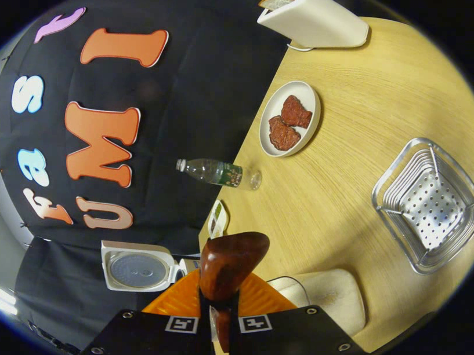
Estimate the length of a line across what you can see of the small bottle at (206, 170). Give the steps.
Real size ≈ 22.0 cm
Opposite edges: (176, 164), (260, 181)
Size in the image = √((260 − 176)² + (181 − 164)²) = 86 px
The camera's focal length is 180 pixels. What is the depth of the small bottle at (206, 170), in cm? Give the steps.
Depth = focal length × real size ÷ size in the image = 180 × 22.0 ÷ 86 = 46.0 cm
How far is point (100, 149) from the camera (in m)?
0.585
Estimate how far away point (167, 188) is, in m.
0.759
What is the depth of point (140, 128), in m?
0.575
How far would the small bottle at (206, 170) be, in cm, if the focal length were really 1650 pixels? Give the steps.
Depth = focal length × real size ÷ size in the image = 1650 × 22.0 ÷ 86 = 422.1 cm
